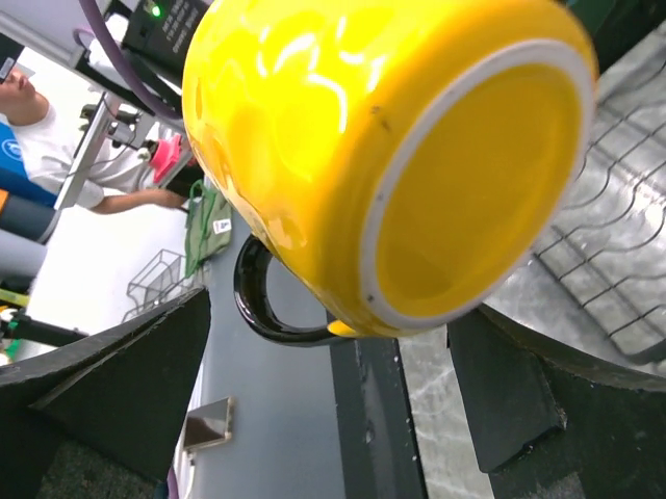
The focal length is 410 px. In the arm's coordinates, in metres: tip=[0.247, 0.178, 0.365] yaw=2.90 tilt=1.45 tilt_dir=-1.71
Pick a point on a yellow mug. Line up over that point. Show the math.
Yellow mug: pixel (396, 142)
Where the gripper would land: (596, 413)
Error right in the picture ≈ 0.071 m, ignoring height (the point only appears left of the landing spot because of the viewpoint)
Error up in the picture ≈ -0.012 m, ignoring height (the point only appears above the landing spot because of the viewpoint)
Picture right, in the arm's axes = (cos(yaw), sin(yaw)) = (cos(2.90), sin(2.90)) = (-0.971, 0.239)
Picture up, in the arm's axes = (-sin(yaw), cos(yaw)) = (-0.239, -0.971)
Move = error right * picture right + error up * picture up = 0.071 * (-0.971, 0.239) + (-0.012) * (-0.239, -0.971) = (-0.066, 0.029) m
Target = tip + move = (0.247, 0.178) + (-0.066, 0.029) = (0.181, 0.207) m
Distance to move = sqrt((-0.066)^2 + 0.029^2) = 0.072 m
Already lined up (within 0.02 m)? 0.072 >= 0.02, so no
